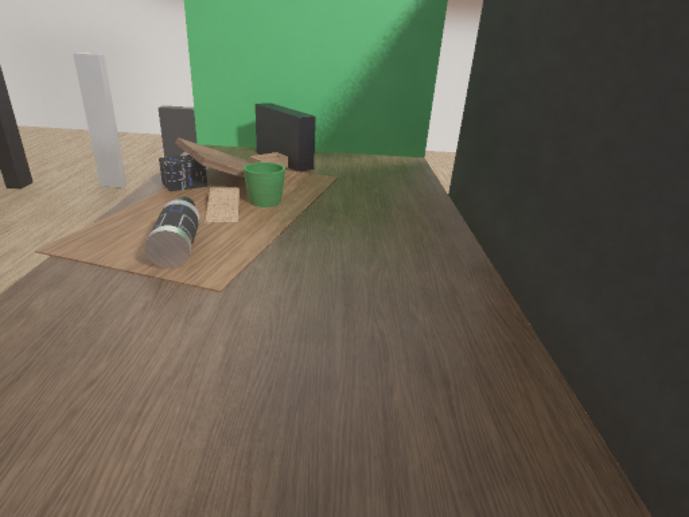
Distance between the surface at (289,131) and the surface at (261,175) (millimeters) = 269
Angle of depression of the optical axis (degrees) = 28
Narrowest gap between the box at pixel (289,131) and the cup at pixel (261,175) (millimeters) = 173
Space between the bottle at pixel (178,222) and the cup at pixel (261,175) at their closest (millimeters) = 108
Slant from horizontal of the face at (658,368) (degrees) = 90
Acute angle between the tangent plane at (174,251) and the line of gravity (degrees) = 0
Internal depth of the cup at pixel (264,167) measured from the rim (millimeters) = 57
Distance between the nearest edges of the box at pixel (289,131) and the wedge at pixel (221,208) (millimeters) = 215
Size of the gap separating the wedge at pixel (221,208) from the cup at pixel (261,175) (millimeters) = 15
